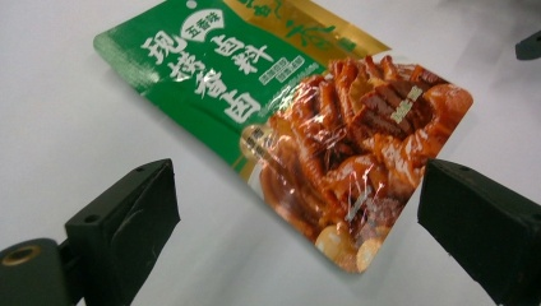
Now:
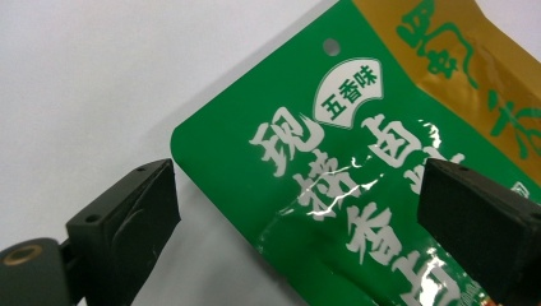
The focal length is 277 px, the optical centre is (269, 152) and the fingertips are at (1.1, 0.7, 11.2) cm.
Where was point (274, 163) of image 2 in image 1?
[155, 57]
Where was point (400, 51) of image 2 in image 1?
[235, 5]
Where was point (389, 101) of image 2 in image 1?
[228, 28]
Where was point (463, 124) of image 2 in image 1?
[270, 34]
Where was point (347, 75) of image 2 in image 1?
[201, 17]
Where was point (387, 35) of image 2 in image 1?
out of view
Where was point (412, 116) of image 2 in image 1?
[242, 34]
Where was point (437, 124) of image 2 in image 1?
[255, 36]
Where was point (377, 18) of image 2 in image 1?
out of view
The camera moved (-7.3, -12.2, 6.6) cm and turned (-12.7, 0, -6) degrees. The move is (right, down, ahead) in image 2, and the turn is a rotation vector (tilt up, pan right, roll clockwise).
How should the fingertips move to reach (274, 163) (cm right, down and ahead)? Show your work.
Same point in image 1: (155, 57)
Lens distortion: small
Without the rotation = (155, 57) rotated by (12.7, 0, 6) degrees = (157, -32)
Shift in y = -32 - 163 = -195 px
Pixels from centre = -32 - 152 = -184 px
Depth = (focal length * move down - pixels from centre * move ahead) / shift = (277 * (-12.2) - (-184) * 6.6) / (-195) = (-3379.4 - (-1214.4)) / (-195) = -2165 / (-195) = 11.1 cm
Right of the camera = (x - centre x) * depth / focal length = (274 - 269) * 11.1 / 277 = 0.2 cm
Down from the camera = (y - centre y) * depth / focal length = (163 - 152) * 11.1 / 277 = 0.4 cm
Offset = (right, down, depth) - fingertips = (0.2, 0.4, 11.1) - (1.1, 0.7, 11.2) = (-0.9, -0.3, -0.1) cm
Between the fingers? yes
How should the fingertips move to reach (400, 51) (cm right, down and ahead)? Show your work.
Same point in image 1: (235, 5)
Lens distortion: small
Without the rotation = (235, 5) rotated by (12.7, 0, 6) degrees = (251, -89)
Shift in x = 251 - 400 = -149 px
Pixels from centre = 251 - 269 = -18 px
Depth = (focal length * move right - pixels from centre * move ahead) / shift = (277 * (-7.3) - (-18) * 6.6) / (-149) = (-2022.1 - (-118.8)) / (-149) = -1903.3 / (-149) = 12.8 cm
Right of the camera = (x - centre x) * depth / focal length = (400 - 269) * 12.8 / 277 = 6.1 cm
Down from the camera = (y - centre y) * depth / focal length = (51 - 152) * 12.8 / 277 = -4.7 cm
Offset = (right, down, depth) - fingertips = (6.1, -4.7, 12.8) - (1.1, 0.7, 11.2) = (5.0, -5.4, 1.6) cm
Between the fingers? no
